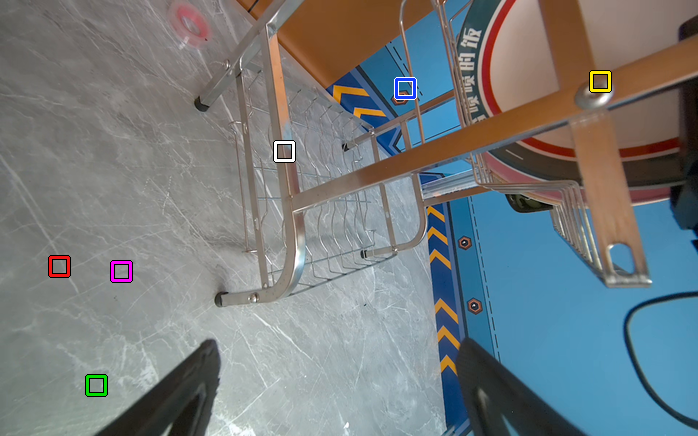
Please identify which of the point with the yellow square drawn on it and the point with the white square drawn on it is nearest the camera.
the point with the yellow square drawn on it
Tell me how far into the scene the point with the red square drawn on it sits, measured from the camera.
19.4 cm
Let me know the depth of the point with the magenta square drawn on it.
22.3 cm
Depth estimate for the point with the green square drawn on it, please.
19.7 cm
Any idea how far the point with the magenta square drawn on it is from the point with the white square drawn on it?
18.2 cm
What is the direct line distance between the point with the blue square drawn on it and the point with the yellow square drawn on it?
54.3 cm
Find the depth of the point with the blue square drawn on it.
57.8 cm
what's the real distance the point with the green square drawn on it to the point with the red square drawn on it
9.4 cm
